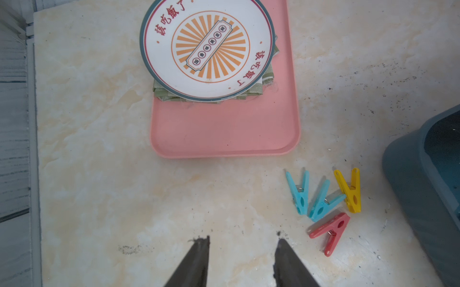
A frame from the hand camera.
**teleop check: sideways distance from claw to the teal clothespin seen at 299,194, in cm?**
Right 8.4 centimetres.

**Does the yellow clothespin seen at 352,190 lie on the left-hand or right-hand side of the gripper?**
Right.

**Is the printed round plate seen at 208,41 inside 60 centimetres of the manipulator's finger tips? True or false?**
True.

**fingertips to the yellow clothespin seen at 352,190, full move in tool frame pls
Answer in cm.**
Right 15.2 centimetres; down 4.9 centimetres; forward 10.3 centimetres.

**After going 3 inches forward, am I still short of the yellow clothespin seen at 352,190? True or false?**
True.

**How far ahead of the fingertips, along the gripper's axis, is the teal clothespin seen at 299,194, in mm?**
101 millimetres.

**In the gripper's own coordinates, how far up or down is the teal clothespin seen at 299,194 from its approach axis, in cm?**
Down 5.4 centimetres.

